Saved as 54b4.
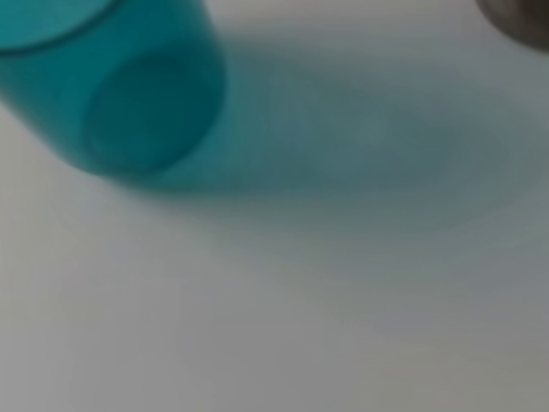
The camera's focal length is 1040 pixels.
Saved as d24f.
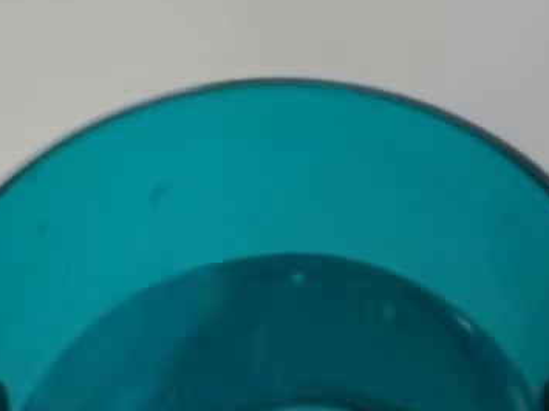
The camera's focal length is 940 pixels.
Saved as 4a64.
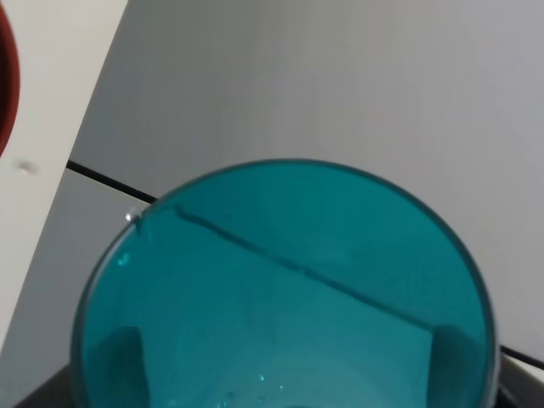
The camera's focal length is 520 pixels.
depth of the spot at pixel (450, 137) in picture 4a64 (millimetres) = 338
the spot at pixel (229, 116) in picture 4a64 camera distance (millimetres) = 381
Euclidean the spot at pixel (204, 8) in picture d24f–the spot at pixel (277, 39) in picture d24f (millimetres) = 43
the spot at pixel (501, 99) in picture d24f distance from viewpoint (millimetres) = 390
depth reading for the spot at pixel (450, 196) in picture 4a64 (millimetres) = 335
